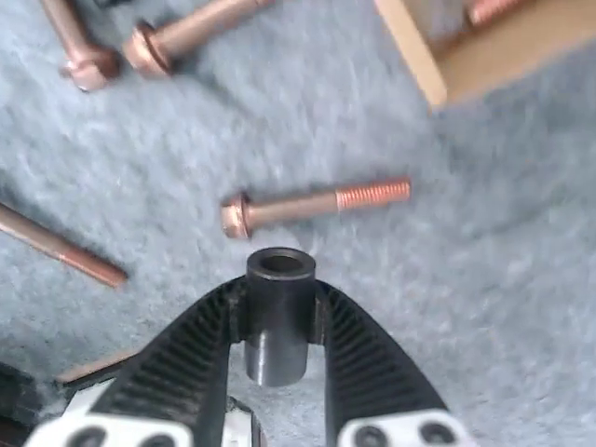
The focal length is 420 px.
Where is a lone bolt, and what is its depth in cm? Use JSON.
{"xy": [311, 207], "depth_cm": 16.7}
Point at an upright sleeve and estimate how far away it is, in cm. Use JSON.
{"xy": [280, 320], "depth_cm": 11.0}
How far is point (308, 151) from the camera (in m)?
0.160
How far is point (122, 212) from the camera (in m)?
0.176
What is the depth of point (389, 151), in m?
0.159
